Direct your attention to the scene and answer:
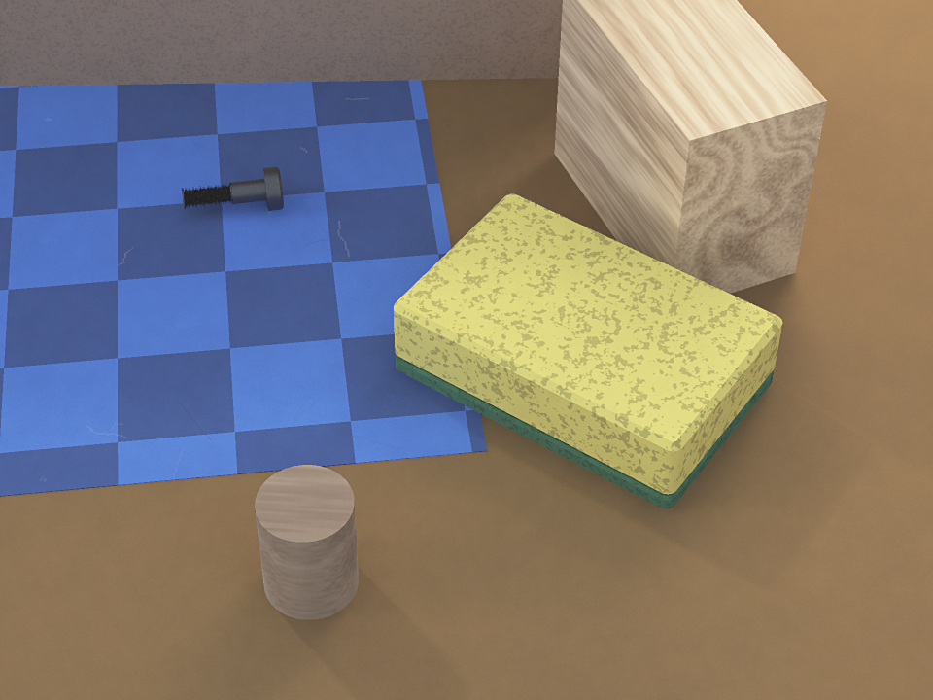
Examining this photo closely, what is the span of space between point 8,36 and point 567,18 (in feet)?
0.69

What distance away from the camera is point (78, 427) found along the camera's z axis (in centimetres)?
59.8

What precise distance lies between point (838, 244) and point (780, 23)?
12.7 centimetres

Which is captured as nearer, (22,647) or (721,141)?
(22,647)

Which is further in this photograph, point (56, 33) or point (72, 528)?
point (56, 33)

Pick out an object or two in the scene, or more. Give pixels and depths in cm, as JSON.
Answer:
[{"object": "sponge", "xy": [587, 347], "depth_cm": 58.3}, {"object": "bolt", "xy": [241, 192], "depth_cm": 66.0}]

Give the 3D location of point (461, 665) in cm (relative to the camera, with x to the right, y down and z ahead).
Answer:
(-0.2, 8.9, 53.8)

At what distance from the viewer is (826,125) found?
704 millimetres

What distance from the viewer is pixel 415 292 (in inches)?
23.58

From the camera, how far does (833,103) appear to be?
0.71 meters

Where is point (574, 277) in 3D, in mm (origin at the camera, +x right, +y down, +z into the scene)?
(35, -23, 604)

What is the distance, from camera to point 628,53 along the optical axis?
0.61 meters

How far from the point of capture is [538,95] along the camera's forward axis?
71.5 cm

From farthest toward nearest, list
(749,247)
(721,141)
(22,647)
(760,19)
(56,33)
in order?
(760,19) → (56,33) → (749,247) → (721,141) → (22,647)

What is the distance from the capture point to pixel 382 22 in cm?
70.1

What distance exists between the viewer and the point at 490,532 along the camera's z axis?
571mm

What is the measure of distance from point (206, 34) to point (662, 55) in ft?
0.61

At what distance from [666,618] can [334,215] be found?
7.92 inches
